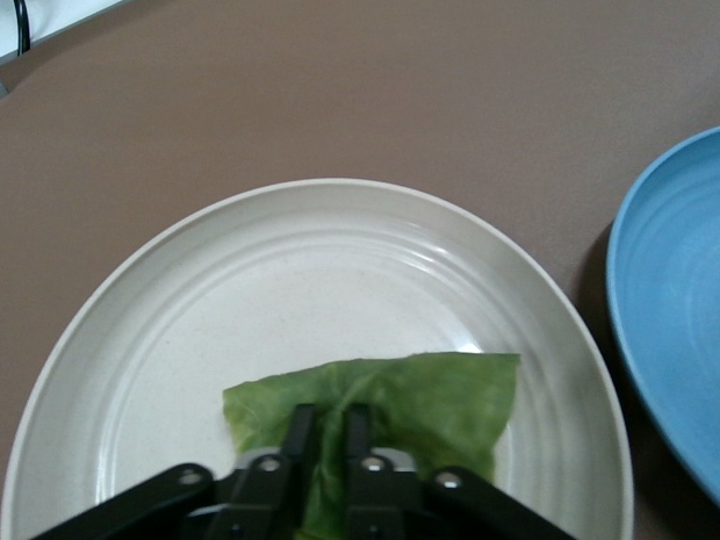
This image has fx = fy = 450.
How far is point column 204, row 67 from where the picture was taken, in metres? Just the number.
0.28
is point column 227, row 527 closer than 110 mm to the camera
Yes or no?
yes
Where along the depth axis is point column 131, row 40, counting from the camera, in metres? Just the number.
0.30
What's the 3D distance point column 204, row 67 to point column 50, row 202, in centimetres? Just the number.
12
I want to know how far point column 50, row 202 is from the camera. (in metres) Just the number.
0.23
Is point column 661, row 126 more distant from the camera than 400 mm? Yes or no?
no
